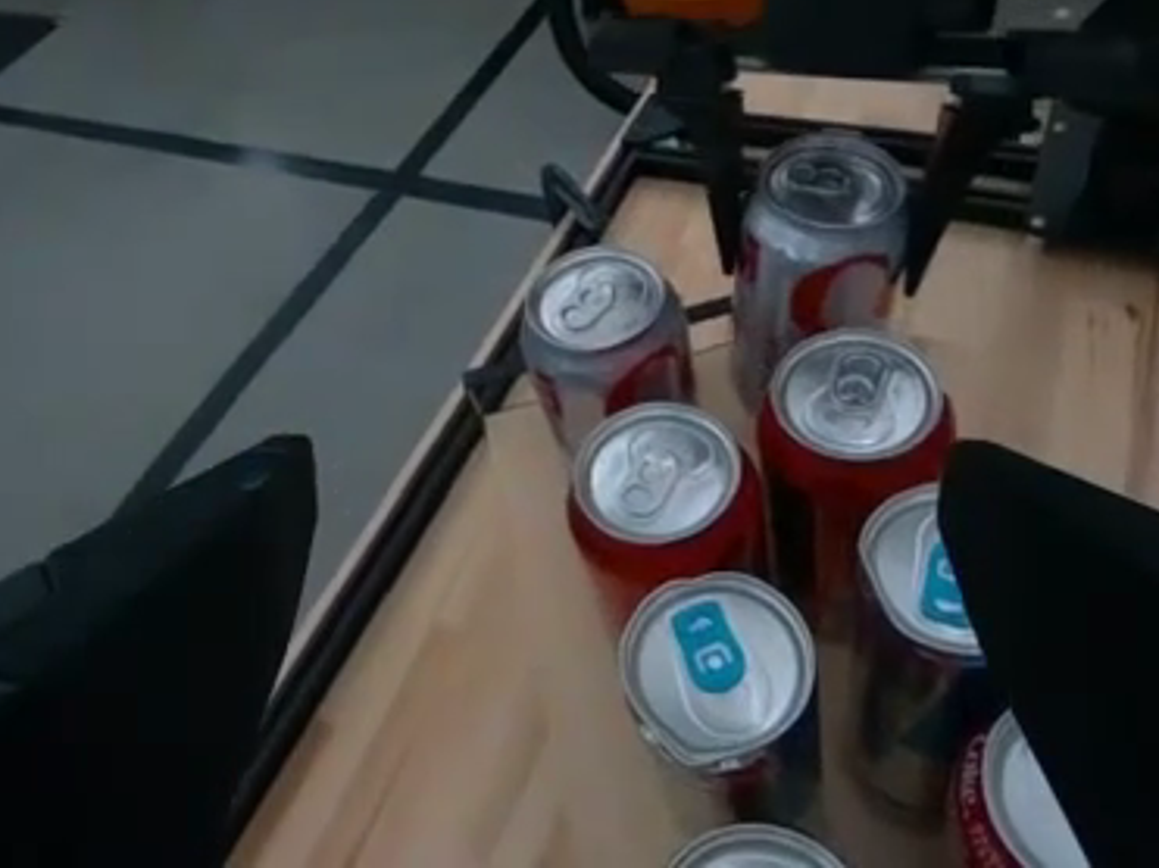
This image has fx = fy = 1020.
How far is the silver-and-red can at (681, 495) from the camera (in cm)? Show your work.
Real size ≈ 6.1 cm
Edges: (577, 536), (755, 467)
Apparent size = √((755 − 577)² + (536 − 467)²) = 191 px
Distance from the camera = focal length × real size / apparent size = 1020 × 6.1 / 191 = 32.6 cm
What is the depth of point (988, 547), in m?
0.096
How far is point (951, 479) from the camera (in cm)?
10.7
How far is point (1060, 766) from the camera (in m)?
0.087
